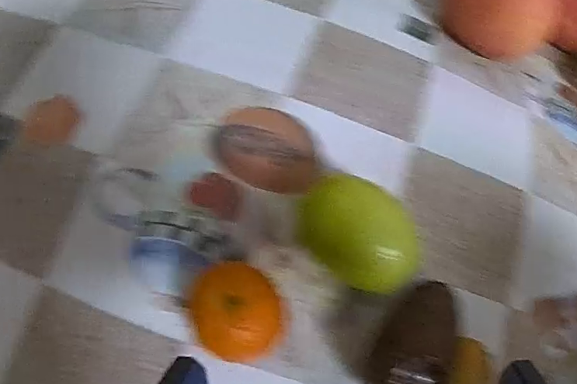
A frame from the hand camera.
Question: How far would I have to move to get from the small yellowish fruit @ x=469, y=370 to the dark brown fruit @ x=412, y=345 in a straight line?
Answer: 2.9 cm

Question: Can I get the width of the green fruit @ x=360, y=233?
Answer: 5.2 cm

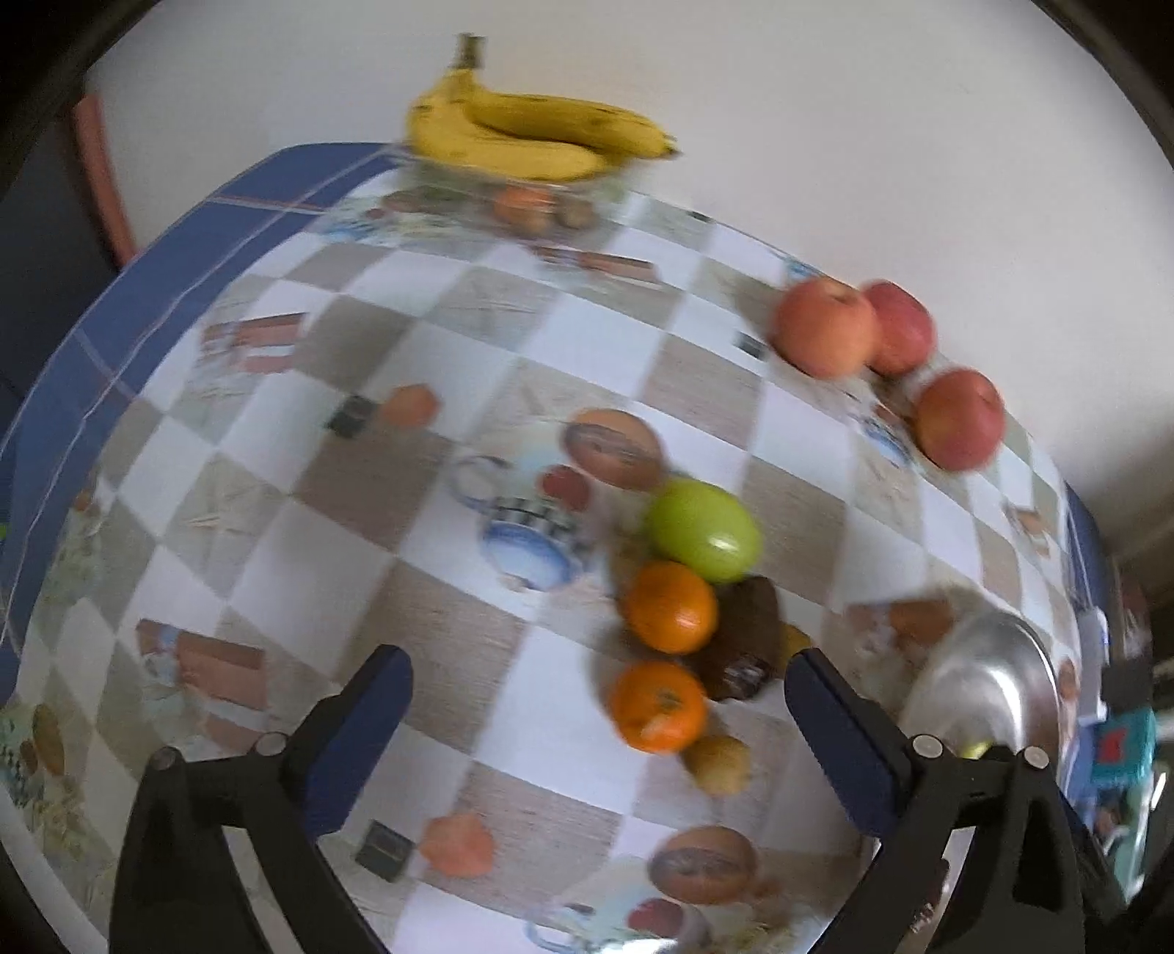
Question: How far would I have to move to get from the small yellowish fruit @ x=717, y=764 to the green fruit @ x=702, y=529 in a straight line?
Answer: 9.1 cm

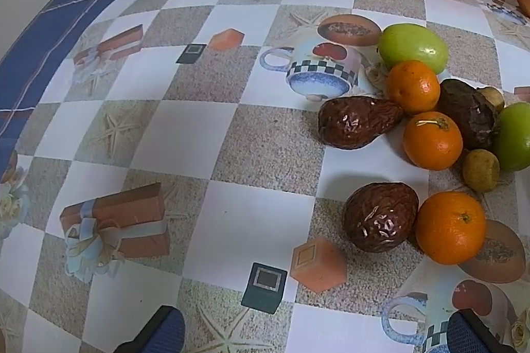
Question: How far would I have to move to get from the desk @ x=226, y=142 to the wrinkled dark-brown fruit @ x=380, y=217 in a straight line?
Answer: 10.9 cm

